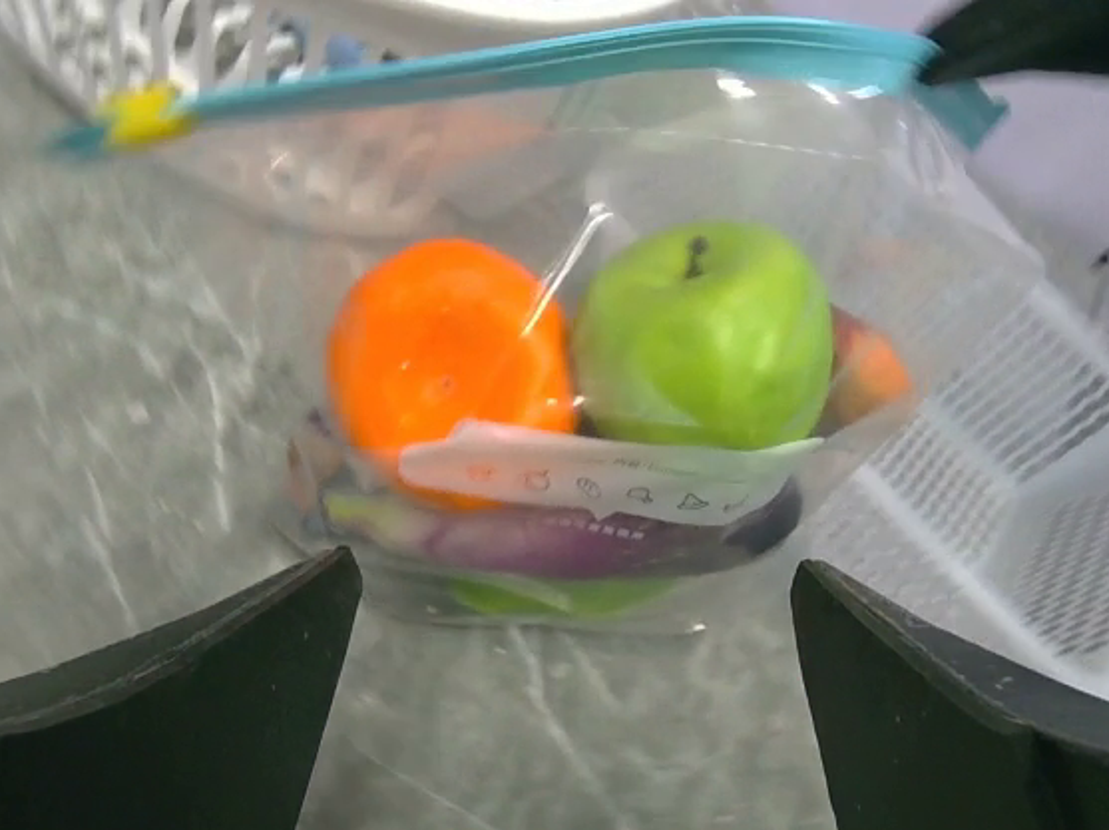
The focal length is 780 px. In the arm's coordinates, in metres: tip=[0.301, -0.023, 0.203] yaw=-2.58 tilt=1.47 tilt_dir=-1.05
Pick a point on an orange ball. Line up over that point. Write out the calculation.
Orange ball: pixel (448, 333)
Where the gripper would land: (403, 783)
Offset right in the picture ≈ -0.027 m (measured parallel to the ground, though from here the point appears right of the landing spot)
Offset up in the picture ≈ 0.091 m
Picture right, in the arm's axes = (cos(yaw), sin(yaw)) = (cos(-2.58), sin(-2.58)) = (-0.846, -0.533)
Picture up, in the arm's axes = (-sin(yaw), cos(yaw)) = (0.533, -0.846)
Move = offset right · picture right + offset up · picture up = -0.027 · (-0.846, -0.533) + 0.091 · (0.533, -0.846) = (0.071, -0.063) m
New position = tip + move = (0.301, -0.023) + (0.071, -0.063) = (0.372, -0.086) m
Length of the move = √(0.071² + (-0.063)²) = 0.095 m
Lined up to begin with (within 0.02 m)? 0.095 ≥ 0.02, so no
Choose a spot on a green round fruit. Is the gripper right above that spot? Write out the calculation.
Green round fruit: pixel (705, 337)
Where the gripper would land: (403, 783)
Offset right in the picture ≈ 0.036 m
Offset up in the picture ≈ 0.079 m
Picture right, in the arm's axes = (cos(yaw), sin(yaw)) = (cos(-2.58), sin(-2.58)) = (-0.846, -0.533)
Picture up, in the arm's axes = (-sin(yaw), cos(yaw)) = (0.533, -0.846)
Move = offset right · picture right + offset up · picture up = 0.036 · (-0.846, -0.533) + 0.079 · (0.533, -0.846) = (0.012, -0.086) m
New position = tip + move = (0.301, -0.023) + (0.012, -0.086) = (0.313, -0.109) m
Length of the move = √(0.012² + (-0.086)²) = 0.087 m
Lined up (within 0.02 m)? 0.087 ≥ 0.02, so no
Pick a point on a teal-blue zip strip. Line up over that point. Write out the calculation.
Teal-blue zip strip: pixel (779, 48)
Where the gripper would land: (403, 783)
Offset right in the picture ≈ 0.026 m
Offset up in the picture ≈ 0.111 m
Picture right, in the arm's axes = (cos(yaw), sin(yaw)) = (cos(-2.58), sin(-2.58)) = (-0.846, -0.533)
Picture up, in the arm's axes = (-sin(yaw), cos(yaw)) = (0.533, -0.846)
Move = offset right · picture right + offset up · picture up = 0.026 · (-0.846, -0.533) + 0.111 · (0.533, -0.846) = (0.037, -0.108) m
New position = tip + move = (0.301, -0.023) + (0.037, -0.108) = (0.338, -0.131) m
Length of the move = √(0.037² + (-0.108)²) = 0.114 m
Lined up to begin with (within 0.02 m)? 0.114 ≥ 0.02, so no
